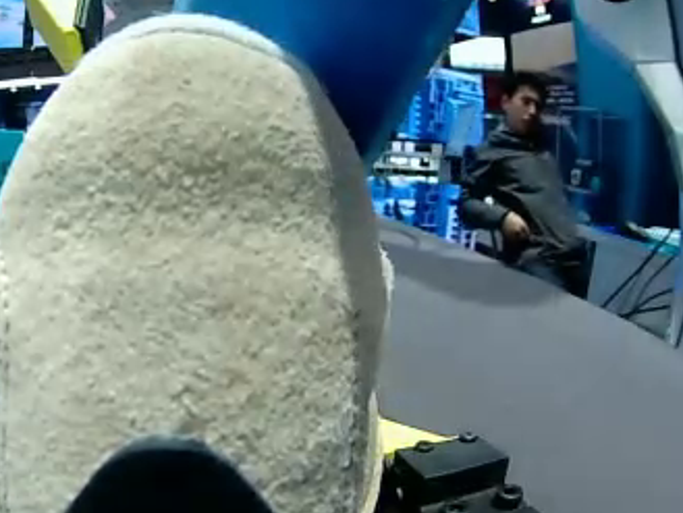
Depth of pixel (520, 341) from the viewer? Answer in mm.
Estimated at 273 millimetres.

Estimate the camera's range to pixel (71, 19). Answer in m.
It's roughly 0.073 metres from the lens.

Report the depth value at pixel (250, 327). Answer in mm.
Around 51 millimetres.

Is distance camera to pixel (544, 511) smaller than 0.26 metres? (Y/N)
Y

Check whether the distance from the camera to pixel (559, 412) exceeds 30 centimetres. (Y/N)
N

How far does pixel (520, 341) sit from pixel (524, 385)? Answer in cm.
roughly 6.2 centimetres

